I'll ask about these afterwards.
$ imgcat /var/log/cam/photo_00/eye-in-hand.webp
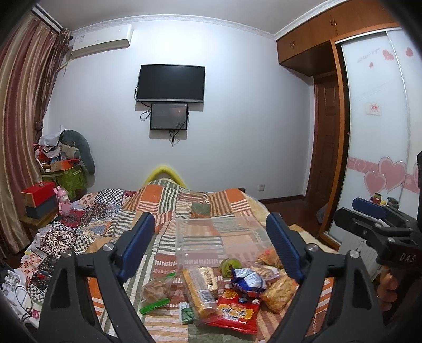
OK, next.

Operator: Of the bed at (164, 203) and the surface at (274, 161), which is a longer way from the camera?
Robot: the surface at (274, 161)
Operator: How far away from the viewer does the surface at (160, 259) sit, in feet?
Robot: 1.3 feet
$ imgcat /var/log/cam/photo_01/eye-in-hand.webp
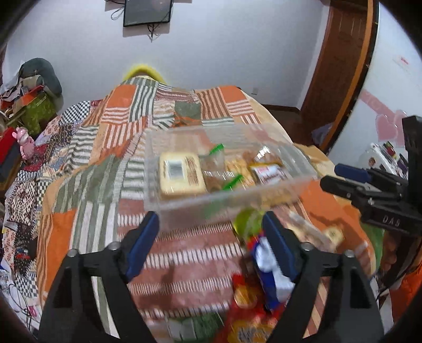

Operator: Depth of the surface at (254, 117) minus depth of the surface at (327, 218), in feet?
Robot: 1.2 feet
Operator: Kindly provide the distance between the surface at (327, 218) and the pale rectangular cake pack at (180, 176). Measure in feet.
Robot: 0.9 feet
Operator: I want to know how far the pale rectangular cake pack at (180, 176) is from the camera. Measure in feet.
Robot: 0.6 feet
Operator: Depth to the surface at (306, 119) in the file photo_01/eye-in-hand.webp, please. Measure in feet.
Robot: 6.5 feet
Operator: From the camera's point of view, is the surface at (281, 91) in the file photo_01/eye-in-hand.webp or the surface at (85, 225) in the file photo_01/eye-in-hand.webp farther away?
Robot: the surface at (281, 91) in the file photo_01/eye-in-hand.webp
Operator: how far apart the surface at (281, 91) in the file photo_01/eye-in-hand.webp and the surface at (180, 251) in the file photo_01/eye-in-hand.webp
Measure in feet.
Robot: 7.3 feet
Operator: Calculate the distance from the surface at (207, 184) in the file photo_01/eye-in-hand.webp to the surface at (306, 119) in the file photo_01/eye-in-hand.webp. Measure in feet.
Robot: 7.8 feet
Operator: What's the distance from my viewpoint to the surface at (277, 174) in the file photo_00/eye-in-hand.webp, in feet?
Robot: 7.1 feet
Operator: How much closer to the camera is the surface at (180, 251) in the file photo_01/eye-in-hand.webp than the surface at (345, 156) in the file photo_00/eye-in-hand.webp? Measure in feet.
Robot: 2.9 feet
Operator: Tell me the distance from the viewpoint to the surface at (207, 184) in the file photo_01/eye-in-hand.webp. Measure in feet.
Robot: 0.7 feet
